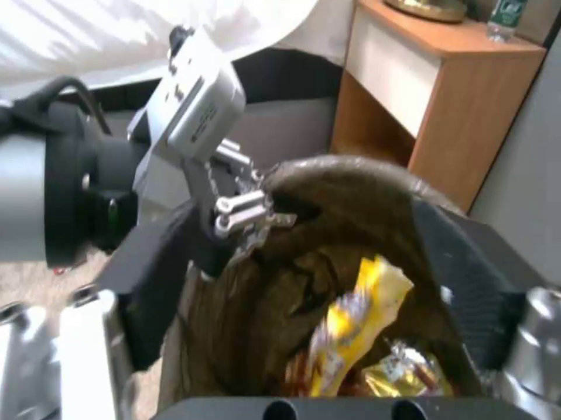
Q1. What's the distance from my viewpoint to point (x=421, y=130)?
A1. 66.9 cm

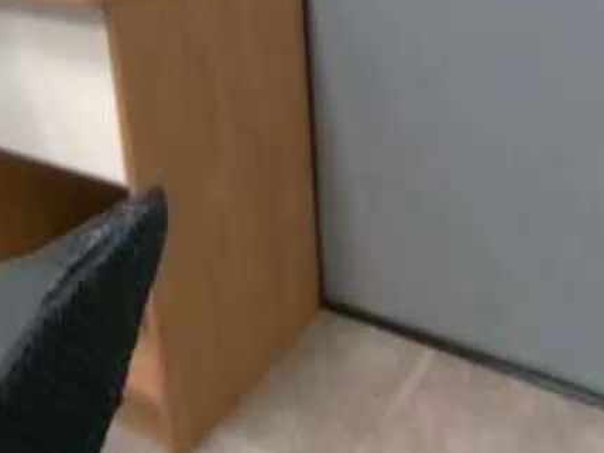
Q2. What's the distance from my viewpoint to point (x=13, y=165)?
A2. 109.5 cm

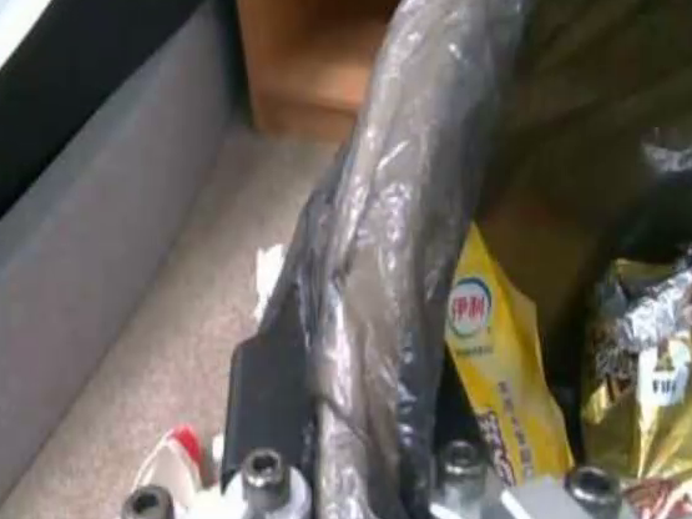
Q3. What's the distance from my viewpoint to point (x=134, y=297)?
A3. 78.8 cm

